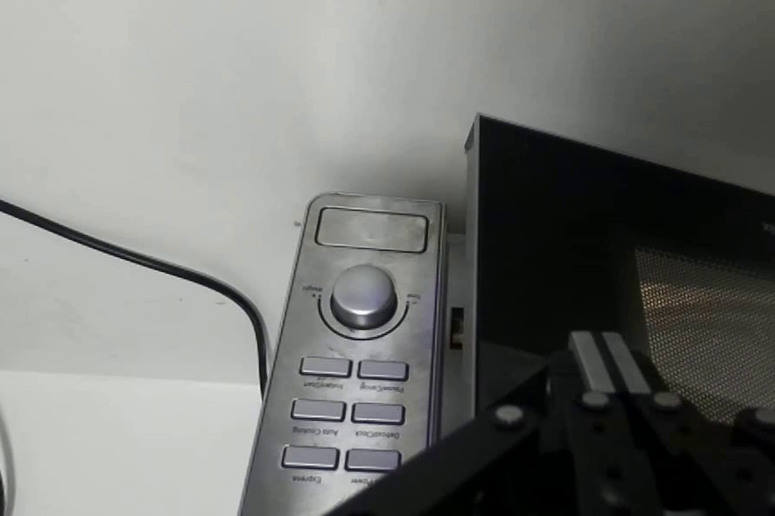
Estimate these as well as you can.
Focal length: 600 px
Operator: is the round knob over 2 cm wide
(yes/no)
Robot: Yes.
